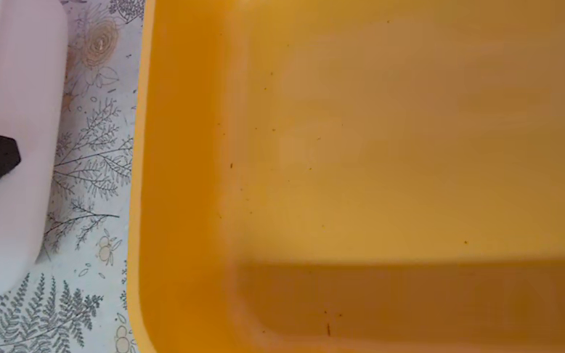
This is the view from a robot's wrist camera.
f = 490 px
Q1. Which is the more faraway one, point (301, 216) or point (131, 88)?
[a] point (131, 88)
[b] point (301, 216)
A1. [a]

Q2. So how far away from us is point (183, 250) in this picture?
[a] 25.1 cm
[b] 12.2 cm
A2. [a]

Q3. What is the distance between the camera and point (562, 124)?
[a] 23.3 cm
[b] 14.6 cm
[c] 59.8 cm
[d] 37.3 cm
A3. [a]

Q4. depth of point (482, 93)
[a] 15.6 cm
[b] 40.1 cm
[c] 9.7 cm
[d] 25.0 cm
A4. [d]

Q5. how far away is point (469, 17) from the camera in this shot
[a] 26.1 cm
[b] 14.0 cm
A5. [a]

Q6. depth of point (241, 17)
[a] 49.0 cm
[b] 31.9 cm
A6. [b]

